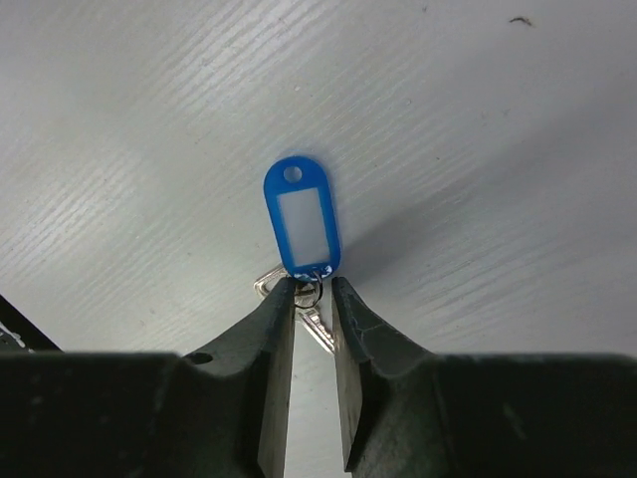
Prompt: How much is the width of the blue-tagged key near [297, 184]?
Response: Approx. 2.3 cm.

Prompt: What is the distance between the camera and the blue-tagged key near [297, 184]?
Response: Approx. 13.3 cm.

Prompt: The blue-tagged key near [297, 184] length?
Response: Approx. 4.7 cm.

